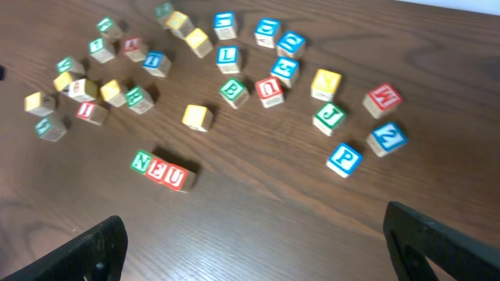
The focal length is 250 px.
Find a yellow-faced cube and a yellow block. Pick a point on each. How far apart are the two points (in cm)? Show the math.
Yellow-faced cube: pixel (198, 116), depth ≈ 37.2 cm
Yellow block: pixel (326, 79), depth ≈ 34.3 cm
Difference across the image ≈ 18.6 cm
Depth difference = 37.2 - 34.3 = 2.9 cm
Straight-line distance = √(difference across the image² + depth difference²) = √(18.6² + 2.9²) = 18.8 cm
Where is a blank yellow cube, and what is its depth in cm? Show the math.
Location: (113, 90)
Edge pixels: (105, 84), (124, 103)
Apparent size = √((124 - 105)² + (103 - 84)²) = 27 px
Real size ≈ 4.3 cm
Depth = focal length × real size / apparent size = 250 × 4.3 / 27 = 39.8 cm
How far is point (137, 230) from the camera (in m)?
0.376
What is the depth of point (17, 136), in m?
0.486
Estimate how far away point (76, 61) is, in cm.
48.5
